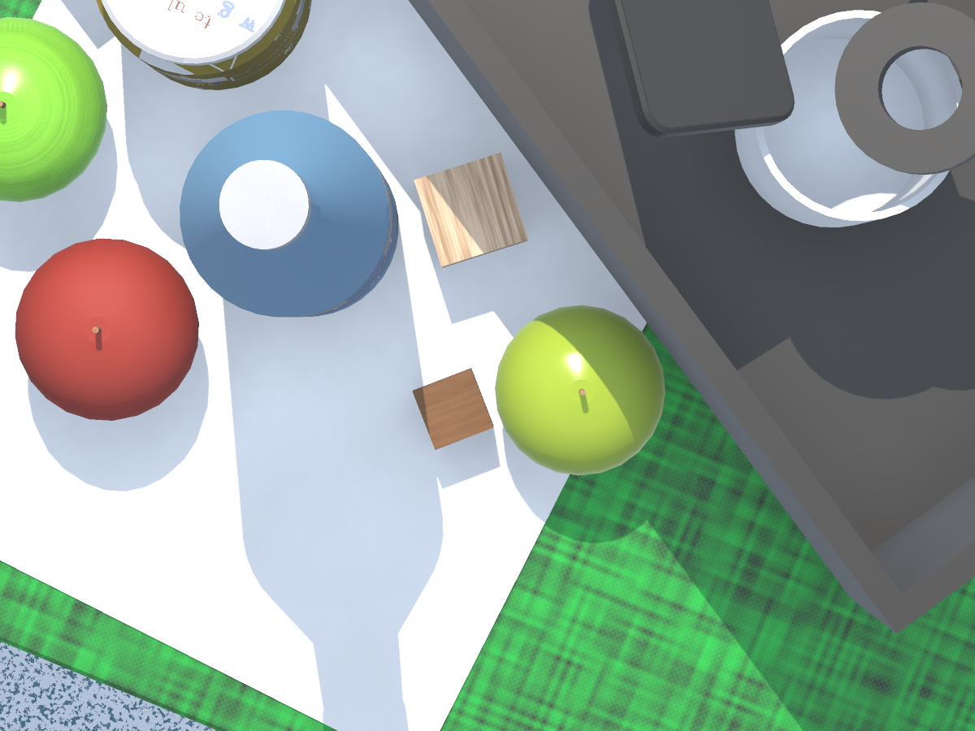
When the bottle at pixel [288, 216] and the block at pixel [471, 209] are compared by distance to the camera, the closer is the bottle.
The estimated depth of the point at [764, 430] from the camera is 134 centimeters.
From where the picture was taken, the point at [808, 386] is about 150 centimeters away.
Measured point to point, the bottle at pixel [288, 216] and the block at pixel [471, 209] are 27 centimeters apart.
